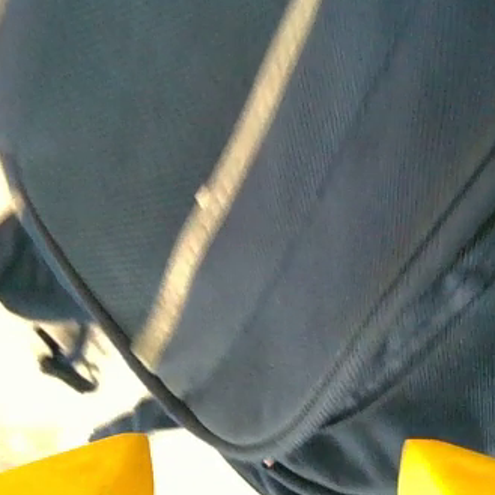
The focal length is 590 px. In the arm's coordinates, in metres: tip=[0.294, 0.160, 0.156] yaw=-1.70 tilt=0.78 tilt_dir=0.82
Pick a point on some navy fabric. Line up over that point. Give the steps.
Navy fabric: pixel (482, 242)
Where the gripper would land: (408, 405)
Offset right in the image ≈ 0.019 m
Offset up in the image ≈ 0.036 m
Image right, in the arm's axes = (cos(yaw), sin(yaw)) = (cos(-1.70), sin(-1.70)) = (-0.129, -0.992)
Image up, in the arm's axes = (-sin(yaw), cos(yaw)) = (0.992, -0.129)
Move = offset right × image right + offset up × image up = 0.019 × (-0.129, -0.992) + 0.036 × (0.992, -0.129) = (0.033, -0.023) m
Target = tip + move = (0.294, 0.160) + (0.033, -0.023) = (0.327, 0.137) m
Distance to move = √(0.033² + (-0.023)²) = 0.040 m
Lined up to begin with (within 0.02 m)? 0.040 ≥ 0.02, so no
